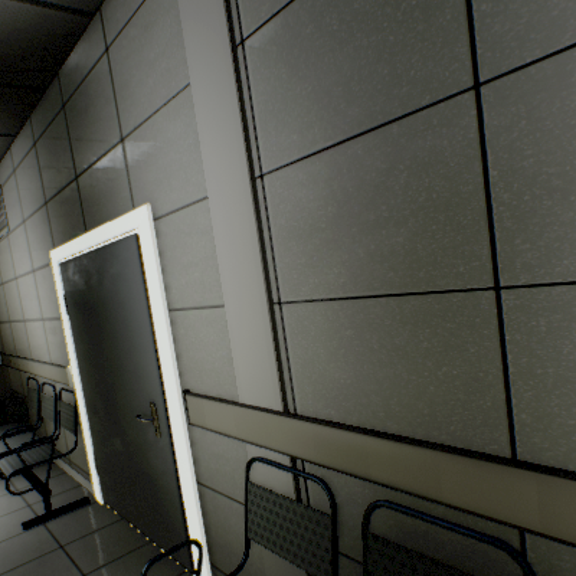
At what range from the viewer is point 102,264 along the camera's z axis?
2946 mm

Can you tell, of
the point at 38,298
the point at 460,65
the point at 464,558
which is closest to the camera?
the point at 460,65

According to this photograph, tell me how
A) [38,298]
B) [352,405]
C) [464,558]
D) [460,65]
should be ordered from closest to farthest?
1. [460,65]
2. [464,558]
3. [352,405]
4. [38,298]

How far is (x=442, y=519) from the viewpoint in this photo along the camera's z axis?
1335 millimetres

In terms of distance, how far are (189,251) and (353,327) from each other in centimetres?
102

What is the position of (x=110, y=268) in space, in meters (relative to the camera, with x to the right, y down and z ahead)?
(-1.14, -0.11, 2.87)

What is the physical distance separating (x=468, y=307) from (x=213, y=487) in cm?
173

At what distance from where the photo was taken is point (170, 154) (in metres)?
2.23

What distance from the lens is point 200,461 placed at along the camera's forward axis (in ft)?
7.95

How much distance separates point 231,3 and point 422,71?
35.5 inches

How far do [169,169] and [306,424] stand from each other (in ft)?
4.54

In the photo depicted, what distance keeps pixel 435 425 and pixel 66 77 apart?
311 centimetres

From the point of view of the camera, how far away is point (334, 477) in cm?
169

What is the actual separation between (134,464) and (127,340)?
917 millimetres

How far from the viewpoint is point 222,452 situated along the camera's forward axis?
2.25m

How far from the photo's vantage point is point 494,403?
1232 mm

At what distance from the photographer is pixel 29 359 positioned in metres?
4.91

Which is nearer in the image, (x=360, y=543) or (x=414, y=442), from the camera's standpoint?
(x=414, y=442)

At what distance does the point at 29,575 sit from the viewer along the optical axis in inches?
110

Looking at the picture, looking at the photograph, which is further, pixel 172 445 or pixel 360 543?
pixel 172 445

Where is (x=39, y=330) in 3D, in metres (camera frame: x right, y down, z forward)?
(-2.59, 0.45, 4.56)

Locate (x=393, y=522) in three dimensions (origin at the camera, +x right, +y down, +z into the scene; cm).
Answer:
(35, 78, 152)

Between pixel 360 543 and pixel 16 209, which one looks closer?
pixel 360 543
